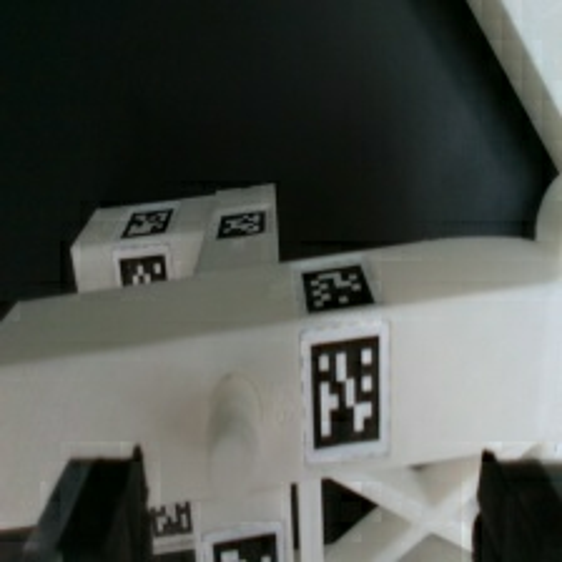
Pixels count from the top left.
- measured depth of pixel (x=196, y=339): 11.0 cm.
- distance from camera to pixel (x=48, y=397): 11.1 cm.
- which farther pixel (x=352, y=247) vs pixel (x=264, y=212): Pixel (x=352, y=247).
- pixel (x=68, y=304) depth value: 13.0 cm.
- pixel (x=212, y=274) distance to camera: 13.7 cm.
- pixel (x=437, y=405) distance from viewpoint: 11.8 cm.
- pixel (x=68, y=304) distance from pixel (x=48, y=397): 2.5 cm.
